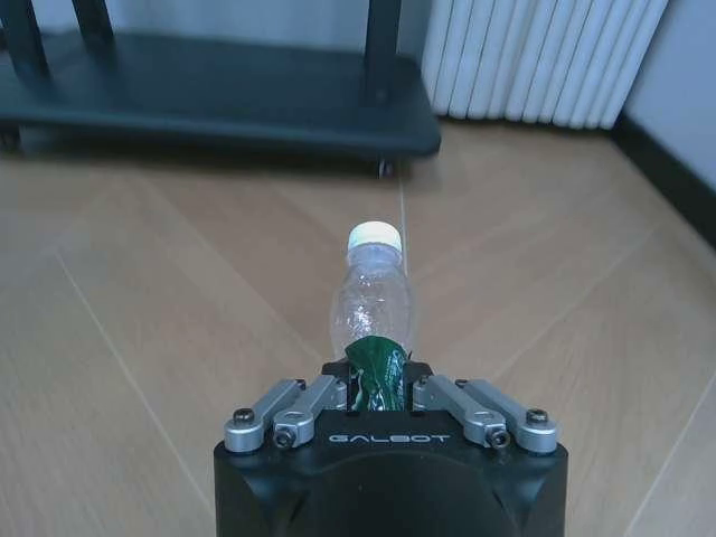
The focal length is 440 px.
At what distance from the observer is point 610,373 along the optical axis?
42.3 centimetres

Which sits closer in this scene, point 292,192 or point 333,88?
point 292,192

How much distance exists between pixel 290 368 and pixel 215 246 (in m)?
0.201

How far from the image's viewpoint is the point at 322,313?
452 millimetres

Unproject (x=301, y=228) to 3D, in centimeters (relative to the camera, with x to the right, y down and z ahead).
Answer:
(-6.4, -5.6, 56.2)

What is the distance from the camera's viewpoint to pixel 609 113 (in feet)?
2.686

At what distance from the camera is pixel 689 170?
0.660 meters

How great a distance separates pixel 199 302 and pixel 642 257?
1.834 feet

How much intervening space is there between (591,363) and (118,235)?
543 mm

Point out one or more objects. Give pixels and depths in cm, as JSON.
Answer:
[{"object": "wooden floor", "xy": [147, 292], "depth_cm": 45.6}]

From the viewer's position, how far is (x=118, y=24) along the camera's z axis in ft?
2.992

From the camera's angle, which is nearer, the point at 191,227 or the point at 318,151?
the point at 191,227

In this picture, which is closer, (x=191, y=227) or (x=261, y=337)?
(x=261, y=337)

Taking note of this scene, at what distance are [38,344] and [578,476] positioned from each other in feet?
1.564

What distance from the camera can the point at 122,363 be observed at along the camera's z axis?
1.272ft

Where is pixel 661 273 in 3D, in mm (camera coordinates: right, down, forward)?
(396, 1, 552)

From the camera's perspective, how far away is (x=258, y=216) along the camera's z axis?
0.575 m

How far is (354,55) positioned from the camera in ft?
2.876
